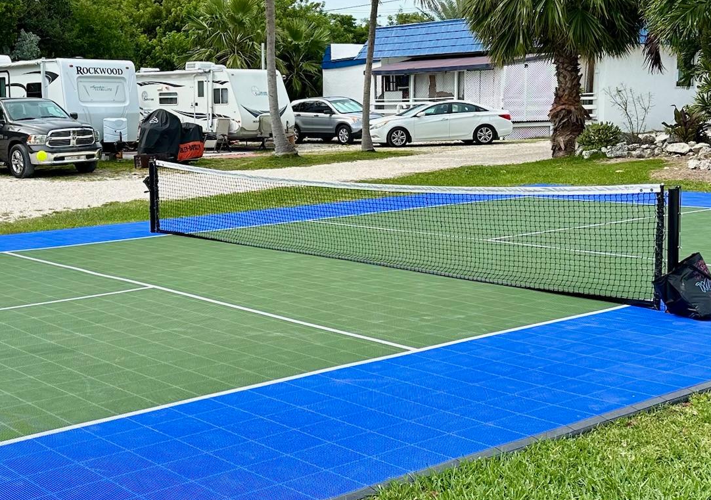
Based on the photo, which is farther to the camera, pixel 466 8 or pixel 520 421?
pixel 466 8

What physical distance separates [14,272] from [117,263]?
1.17 metres

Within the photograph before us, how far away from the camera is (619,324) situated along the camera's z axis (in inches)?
333

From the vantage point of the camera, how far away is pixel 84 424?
18.9 feet

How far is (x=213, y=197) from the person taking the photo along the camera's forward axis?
770 inches

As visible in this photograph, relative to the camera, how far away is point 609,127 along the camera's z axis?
24.3 meters

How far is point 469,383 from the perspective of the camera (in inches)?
263

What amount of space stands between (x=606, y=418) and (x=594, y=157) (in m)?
18.7

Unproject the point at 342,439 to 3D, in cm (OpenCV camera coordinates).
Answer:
(-8, 100, 557)

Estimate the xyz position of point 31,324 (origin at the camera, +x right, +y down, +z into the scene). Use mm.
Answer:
(-2660, 615, 8293)

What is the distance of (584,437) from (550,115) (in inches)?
819

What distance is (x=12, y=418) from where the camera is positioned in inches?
229

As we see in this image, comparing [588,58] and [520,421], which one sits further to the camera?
[588,58]

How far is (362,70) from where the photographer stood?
42819mm

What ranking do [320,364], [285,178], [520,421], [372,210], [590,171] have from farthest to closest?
[590,171] > [372,210] > [285,178] > [320,364] > [520,421]

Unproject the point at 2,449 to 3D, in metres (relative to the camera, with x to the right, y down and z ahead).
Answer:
(-1.83, 1.04, 5.30)

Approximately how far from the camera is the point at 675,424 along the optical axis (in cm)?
588

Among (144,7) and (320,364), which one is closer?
(320,364)

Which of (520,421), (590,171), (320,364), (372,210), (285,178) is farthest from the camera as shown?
(590,171)

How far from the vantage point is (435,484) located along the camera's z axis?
15.9 ft

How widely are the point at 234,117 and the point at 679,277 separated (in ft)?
73.6

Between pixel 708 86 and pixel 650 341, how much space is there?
53.2 feet

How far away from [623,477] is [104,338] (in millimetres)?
4255
